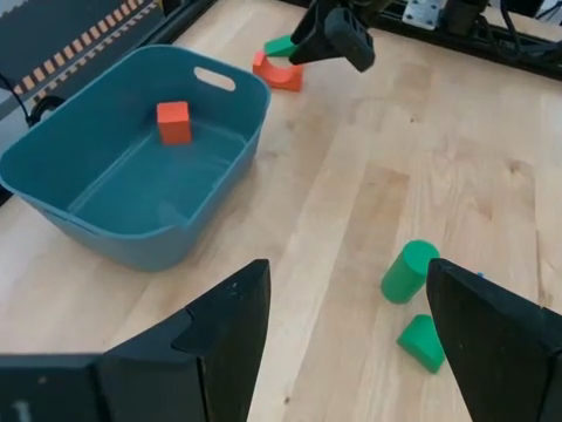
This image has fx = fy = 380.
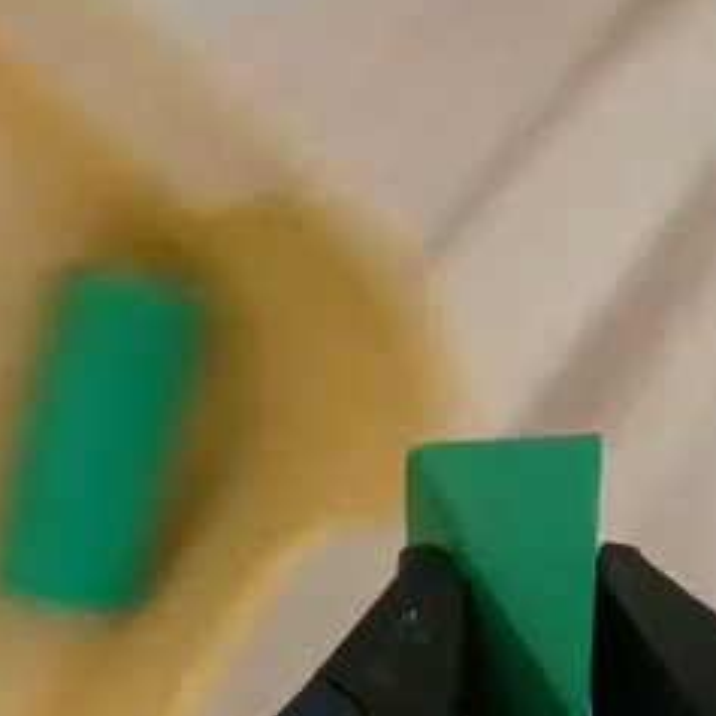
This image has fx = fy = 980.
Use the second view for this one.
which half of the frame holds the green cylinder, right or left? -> Left.
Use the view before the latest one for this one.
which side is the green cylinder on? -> Right.
